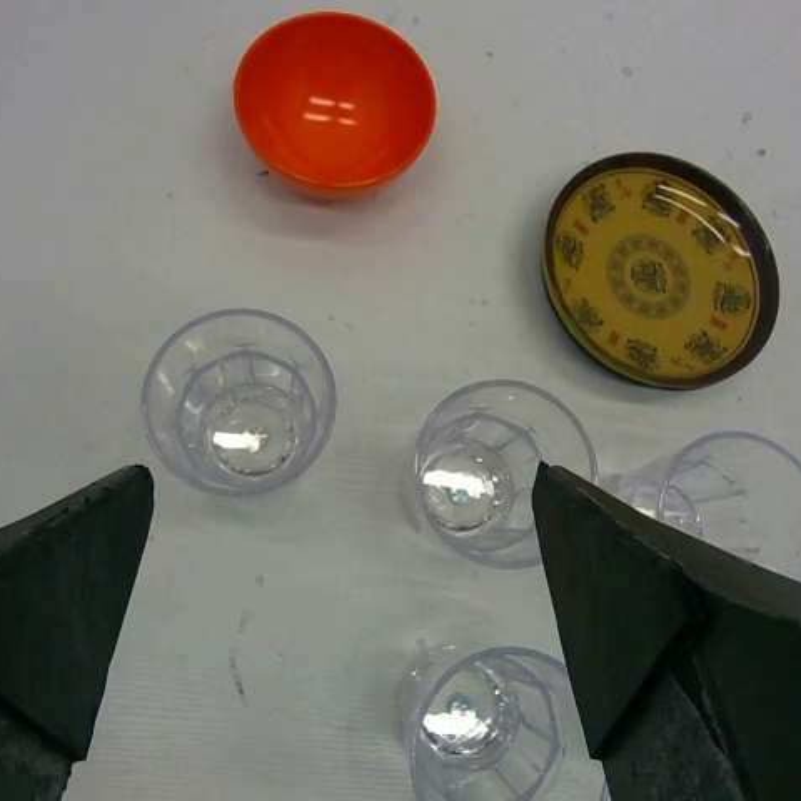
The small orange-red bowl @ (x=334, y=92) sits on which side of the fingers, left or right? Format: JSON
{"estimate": "left"}
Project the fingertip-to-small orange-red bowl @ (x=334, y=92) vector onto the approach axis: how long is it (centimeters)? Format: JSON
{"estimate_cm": 31.4}
